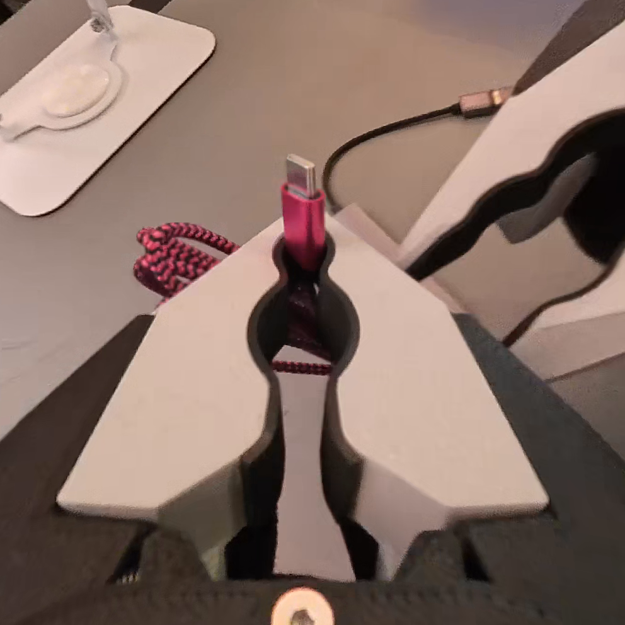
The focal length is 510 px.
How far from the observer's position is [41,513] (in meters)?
0.064

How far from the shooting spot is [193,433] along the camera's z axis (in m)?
0.074

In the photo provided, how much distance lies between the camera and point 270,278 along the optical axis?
10.5cm

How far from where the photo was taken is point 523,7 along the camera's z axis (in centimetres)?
37.0

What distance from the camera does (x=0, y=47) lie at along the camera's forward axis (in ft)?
1.670

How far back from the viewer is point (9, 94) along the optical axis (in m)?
0.460

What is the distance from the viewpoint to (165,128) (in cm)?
39.9

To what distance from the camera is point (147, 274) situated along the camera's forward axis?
4.81 inches
